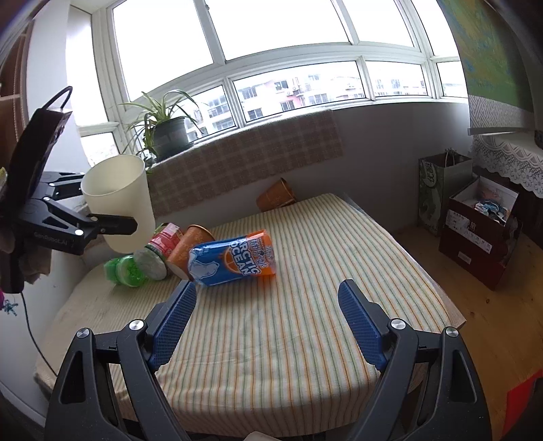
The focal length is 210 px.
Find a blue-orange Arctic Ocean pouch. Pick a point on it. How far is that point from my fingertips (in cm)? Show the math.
Where the fingertips would meet: pixel (269, 283), depth ~ 12.9 cm
Blue-orange Arctic Ocean pouch: pixel (234, 259), depth ~ 27.6 cm
Forward = object depth - fingertip depth = 27.6 - 12.9 = 14.7 cm
Right of the fingertips ~ -4.5 cm
Down from the fingertips ~ 0.9 cm
Distance = sqrt(forward**2 + right**2 + down**2) = sqrt(14.7**2 + (-4.5)**2 + 0.9**2) = 15.4 cm
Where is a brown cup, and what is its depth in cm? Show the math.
Pixel: (277, 195)
Edge pixels: (257, 206), (290, 188)
Apparent size = sqrt((290 - 257)**2 + (206 - 188)**2) = 38 px
Physical size ~ 9.1 cm
Depth = focal length * physical size / apparent size = 210 * 9.1 / 38 = 50.3 cm
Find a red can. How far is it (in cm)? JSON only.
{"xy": [165, 239], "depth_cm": 35.9}
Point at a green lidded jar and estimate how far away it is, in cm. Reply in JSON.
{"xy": [127, 269], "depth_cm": 33.8}
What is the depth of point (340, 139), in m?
0.46
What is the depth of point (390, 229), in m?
0.63
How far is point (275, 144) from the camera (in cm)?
46.7
